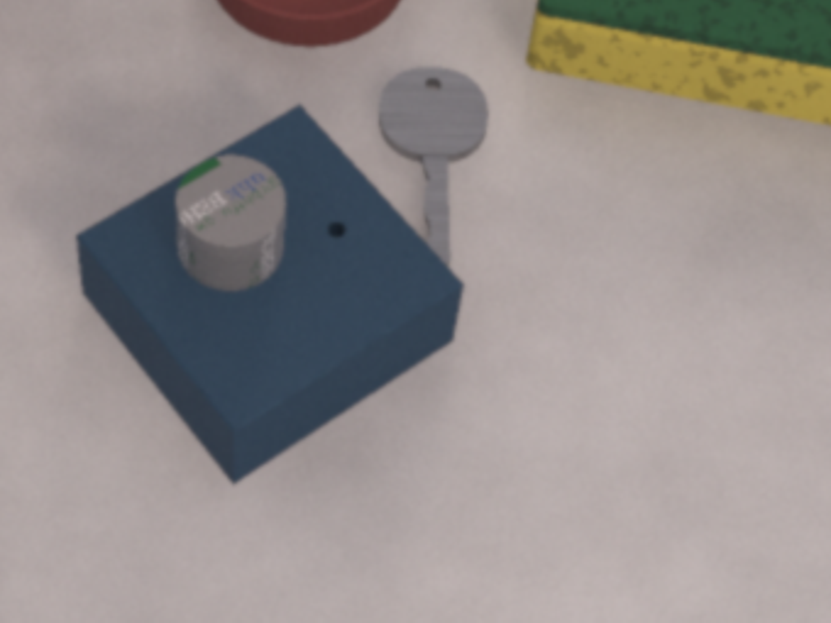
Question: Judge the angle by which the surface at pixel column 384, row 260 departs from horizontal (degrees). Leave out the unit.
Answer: 0

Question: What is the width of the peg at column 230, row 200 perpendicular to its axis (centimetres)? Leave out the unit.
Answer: 2.3

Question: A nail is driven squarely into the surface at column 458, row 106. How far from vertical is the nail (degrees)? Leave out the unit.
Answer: 0

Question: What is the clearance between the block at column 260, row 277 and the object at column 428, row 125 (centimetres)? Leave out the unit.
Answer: 0.7

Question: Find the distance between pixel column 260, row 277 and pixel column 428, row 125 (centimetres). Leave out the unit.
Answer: 7.4

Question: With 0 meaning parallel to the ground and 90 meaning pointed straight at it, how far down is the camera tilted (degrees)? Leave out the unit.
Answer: 59

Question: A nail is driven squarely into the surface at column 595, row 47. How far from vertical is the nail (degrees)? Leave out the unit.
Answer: 89

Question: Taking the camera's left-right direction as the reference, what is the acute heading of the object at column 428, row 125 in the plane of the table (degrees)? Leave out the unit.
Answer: 80

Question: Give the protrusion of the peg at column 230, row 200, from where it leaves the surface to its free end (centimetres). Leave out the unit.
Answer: 1.8

